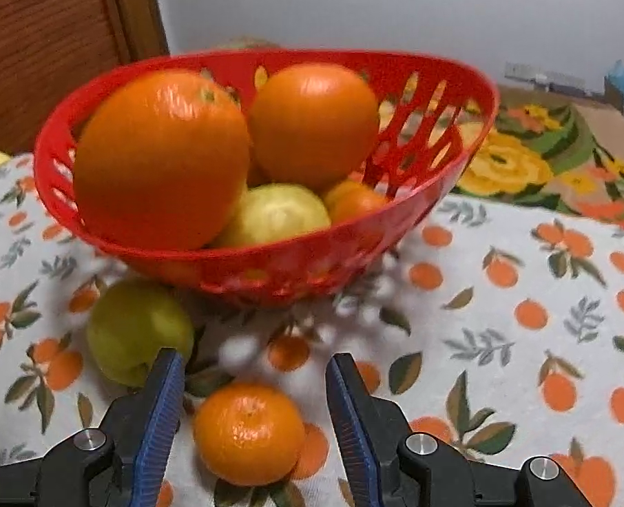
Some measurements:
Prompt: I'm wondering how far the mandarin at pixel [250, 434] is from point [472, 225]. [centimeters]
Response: Roughly 19.8 cm in a straight line.

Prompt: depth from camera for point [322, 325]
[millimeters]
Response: Looks like 218 mm.

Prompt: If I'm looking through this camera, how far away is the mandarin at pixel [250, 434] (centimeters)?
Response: Looks like 14.3 cm.

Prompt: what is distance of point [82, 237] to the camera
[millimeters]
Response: 142 mm or so.

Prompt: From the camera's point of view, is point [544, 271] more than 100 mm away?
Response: yes

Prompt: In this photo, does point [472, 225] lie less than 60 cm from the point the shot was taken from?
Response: yes

